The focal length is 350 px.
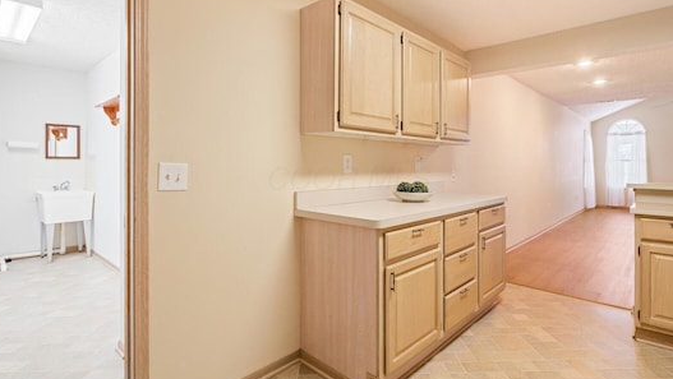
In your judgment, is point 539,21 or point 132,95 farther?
point 539,21

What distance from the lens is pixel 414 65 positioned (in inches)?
92.5

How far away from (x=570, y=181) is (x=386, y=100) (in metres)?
7.54

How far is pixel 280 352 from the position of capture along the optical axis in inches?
79.3

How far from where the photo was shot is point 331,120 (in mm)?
1878

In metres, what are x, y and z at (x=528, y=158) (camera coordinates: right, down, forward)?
(3.07, -0.50, 5.46)

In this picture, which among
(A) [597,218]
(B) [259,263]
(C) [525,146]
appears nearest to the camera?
(B) [259,263]

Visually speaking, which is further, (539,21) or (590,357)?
(539,21)

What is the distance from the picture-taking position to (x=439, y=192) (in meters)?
3.32

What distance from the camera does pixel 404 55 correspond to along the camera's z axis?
2248 mm

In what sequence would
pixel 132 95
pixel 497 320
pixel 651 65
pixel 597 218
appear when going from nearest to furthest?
pixel 132 95
pixel 497 320
pixel 651 65
pixel 597 218

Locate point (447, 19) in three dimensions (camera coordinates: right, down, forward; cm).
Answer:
(92, -140, 279)

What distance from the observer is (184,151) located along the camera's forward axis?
5.21 feet

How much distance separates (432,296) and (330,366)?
681 mm

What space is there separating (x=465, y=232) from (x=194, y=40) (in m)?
1.93

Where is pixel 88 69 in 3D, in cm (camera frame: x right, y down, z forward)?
(-330, -161, 474)

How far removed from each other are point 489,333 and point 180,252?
2080 mm

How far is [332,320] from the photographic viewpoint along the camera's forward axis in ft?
6.27

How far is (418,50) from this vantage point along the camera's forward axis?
2371 millimetres

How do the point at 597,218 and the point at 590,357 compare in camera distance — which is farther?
the point at 597,218

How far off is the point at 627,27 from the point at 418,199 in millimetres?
2204

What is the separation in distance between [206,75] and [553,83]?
537 cm

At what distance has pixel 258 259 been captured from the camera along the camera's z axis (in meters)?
1.90
